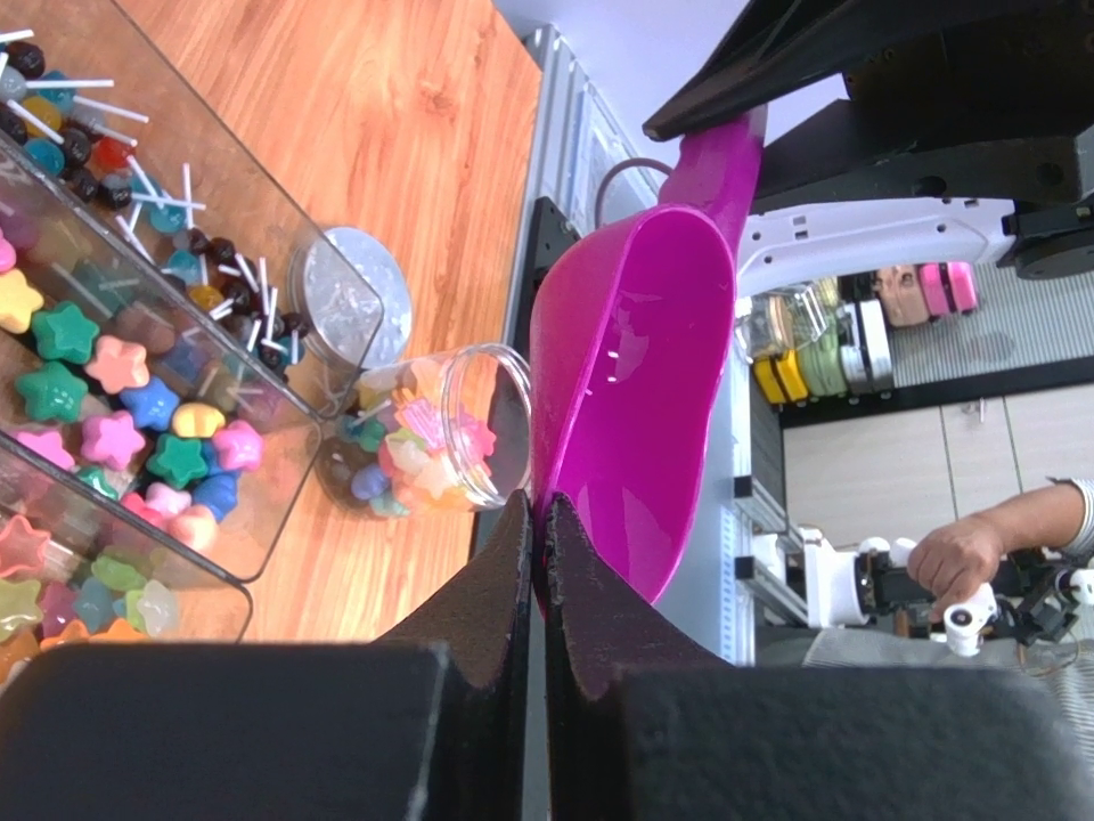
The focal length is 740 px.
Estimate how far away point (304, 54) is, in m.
0.435
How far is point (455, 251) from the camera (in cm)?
53.4
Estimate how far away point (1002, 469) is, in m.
3.635
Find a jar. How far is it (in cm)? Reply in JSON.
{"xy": [424, 454], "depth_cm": 36.3}
